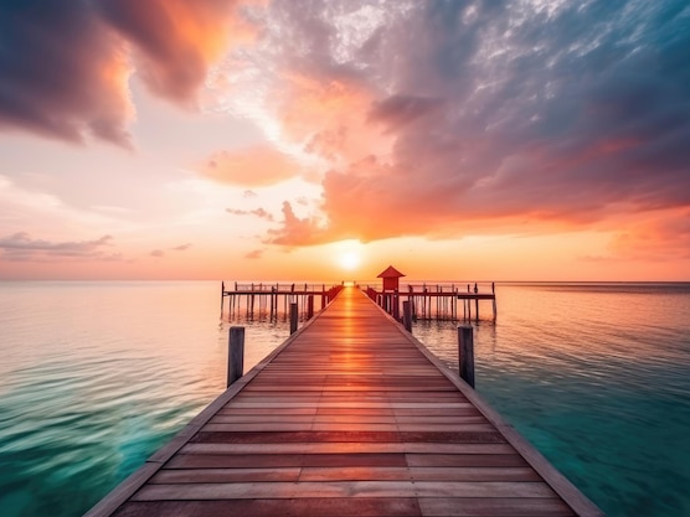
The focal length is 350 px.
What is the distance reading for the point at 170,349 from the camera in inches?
889

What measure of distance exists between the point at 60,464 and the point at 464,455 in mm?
9377

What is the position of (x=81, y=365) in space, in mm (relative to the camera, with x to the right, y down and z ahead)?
(-13289, 5446, 18136)

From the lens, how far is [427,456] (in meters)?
3.53

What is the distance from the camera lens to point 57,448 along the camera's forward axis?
9.04m

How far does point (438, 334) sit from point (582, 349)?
10003mm

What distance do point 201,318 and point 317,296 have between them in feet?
122

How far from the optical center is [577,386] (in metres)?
13.7

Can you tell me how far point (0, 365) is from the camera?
708 inches

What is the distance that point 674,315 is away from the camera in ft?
130

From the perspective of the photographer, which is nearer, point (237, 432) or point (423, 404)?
point (237, 432)

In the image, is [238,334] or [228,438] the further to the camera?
[238,334]

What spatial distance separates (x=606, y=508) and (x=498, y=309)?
1962 inches

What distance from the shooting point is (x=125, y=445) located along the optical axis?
9.19 m

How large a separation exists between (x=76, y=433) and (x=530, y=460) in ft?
38.1

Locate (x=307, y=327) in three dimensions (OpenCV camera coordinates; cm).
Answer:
(-133, 250, 1258)

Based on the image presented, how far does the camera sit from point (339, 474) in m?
3.23

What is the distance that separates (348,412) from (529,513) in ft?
8.33

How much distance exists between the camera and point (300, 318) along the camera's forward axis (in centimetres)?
4339

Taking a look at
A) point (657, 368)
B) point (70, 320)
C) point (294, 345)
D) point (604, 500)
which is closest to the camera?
point (604, 500)

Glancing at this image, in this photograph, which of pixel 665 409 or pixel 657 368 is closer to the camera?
pixel 665 409

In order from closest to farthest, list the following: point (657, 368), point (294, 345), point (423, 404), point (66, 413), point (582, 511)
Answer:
point (582, 511), point (423, 404), point (294, 345), point (66, 413), point (657, 368)

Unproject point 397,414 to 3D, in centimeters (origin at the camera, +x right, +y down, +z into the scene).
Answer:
(70, 209, 470)
